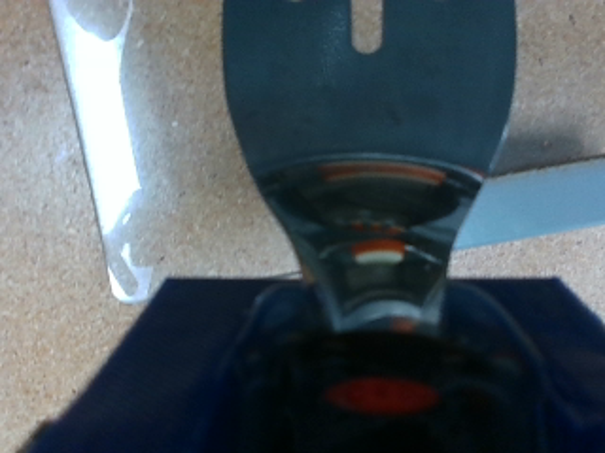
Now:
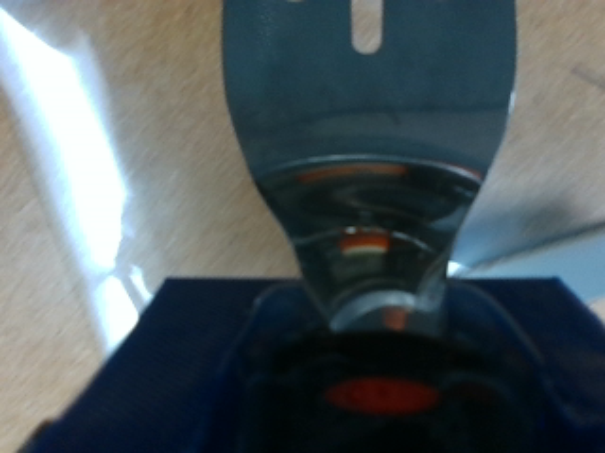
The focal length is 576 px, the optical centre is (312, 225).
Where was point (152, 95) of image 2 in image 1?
out of view
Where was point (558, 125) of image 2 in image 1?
[588, 49]
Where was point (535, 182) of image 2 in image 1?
[556, 104]
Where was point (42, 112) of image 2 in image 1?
out of view
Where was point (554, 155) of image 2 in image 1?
[579, 80]
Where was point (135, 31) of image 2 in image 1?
out of view
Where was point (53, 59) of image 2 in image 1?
out of view
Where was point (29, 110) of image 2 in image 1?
out of view
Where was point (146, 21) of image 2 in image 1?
out of view
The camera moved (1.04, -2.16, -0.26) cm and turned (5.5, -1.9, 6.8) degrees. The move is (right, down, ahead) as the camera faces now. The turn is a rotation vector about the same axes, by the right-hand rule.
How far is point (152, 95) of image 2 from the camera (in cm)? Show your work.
Match in image 1: out of view, so can't triangulate
Estimated depth ≈ 24.4 cm
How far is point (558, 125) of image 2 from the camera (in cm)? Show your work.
Match in image 1: (588, 49)
Lens distortion: small
Without the rotation = (588, 49) rotated by (-5.5, 1.9, -6.8) degrees = (585, 74)
Disparity in y = 74 − 125 = -51 px
Pixels from centre = 74 − 225 = -151 px
Depth = (focal length × move down − pixels from centre × move ahead) ÷ disparity = (576 × (-2.16) − (-151) × (-0.26)) ÷ (-51) = (-1244.16 − 39.26) ÷ (-51) = -1283.42 ÷ (-51) = 25.2 cm
